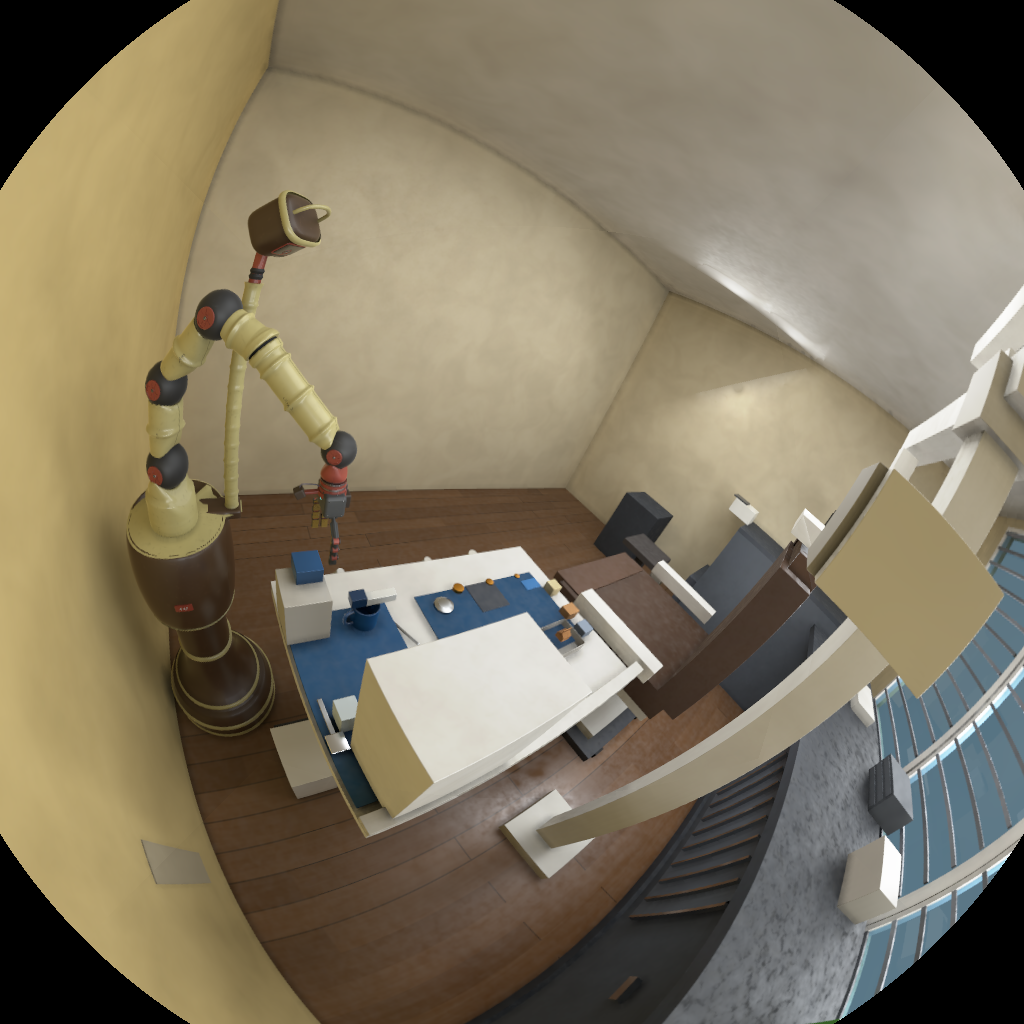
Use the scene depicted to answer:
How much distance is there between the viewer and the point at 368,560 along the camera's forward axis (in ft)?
8.01

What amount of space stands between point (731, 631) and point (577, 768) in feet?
4.08

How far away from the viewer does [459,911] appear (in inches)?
33.91

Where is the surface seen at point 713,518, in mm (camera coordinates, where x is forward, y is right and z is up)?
(3525, 2174, -70)

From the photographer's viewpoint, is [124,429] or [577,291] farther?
[577,291]

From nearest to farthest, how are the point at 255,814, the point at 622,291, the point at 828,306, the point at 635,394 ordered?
the point at 255,814
the point at 828,306
the point at 622,291
the point at 635,394

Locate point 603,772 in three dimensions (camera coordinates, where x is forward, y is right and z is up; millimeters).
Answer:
(1740, 545, -1552)

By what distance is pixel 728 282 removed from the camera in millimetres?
2271

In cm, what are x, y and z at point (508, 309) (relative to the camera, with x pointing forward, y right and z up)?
(272.3, -2.9, 169.0)

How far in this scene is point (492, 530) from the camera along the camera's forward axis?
3418mm

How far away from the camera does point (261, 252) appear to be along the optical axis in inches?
19.84

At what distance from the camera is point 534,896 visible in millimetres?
1005

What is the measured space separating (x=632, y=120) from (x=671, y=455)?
11.225ft

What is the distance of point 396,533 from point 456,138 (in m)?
3.02

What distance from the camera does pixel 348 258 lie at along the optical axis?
177.0 centimetres

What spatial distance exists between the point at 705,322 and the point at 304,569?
4360 millimetres

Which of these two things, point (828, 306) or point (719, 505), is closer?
point (828, 306)

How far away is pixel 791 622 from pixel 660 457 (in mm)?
2336

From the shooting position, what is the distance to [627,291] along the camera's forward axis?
128.75 inches

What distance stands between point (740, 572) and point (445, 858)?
9.690 ft

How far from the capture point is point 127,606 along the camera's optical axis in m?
0.75

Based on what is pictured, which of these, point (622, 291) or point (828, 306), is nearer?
point (828, 306)

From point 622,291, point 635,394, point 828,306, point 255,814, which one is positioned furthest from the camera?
point 635,394
